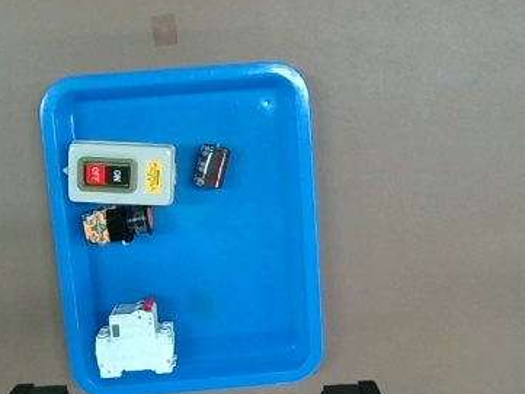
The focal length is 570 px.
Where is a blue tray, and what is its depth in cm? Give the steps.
Location: (229, 260)
Edge pixels: (171, 69), (199, 388)
Span in pixels = √((199 − 171)² + (388 − 69)²) = 320 px
Real span ≈ 32.9 cm
Distance = focal length × real span ÷ span in pixels = 570 × 32.9 ÷ 320 = 58.6 cm
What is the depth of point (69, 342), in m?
0.578
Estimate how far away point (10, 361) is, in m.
0.611
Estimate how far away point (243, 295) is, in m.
0.611
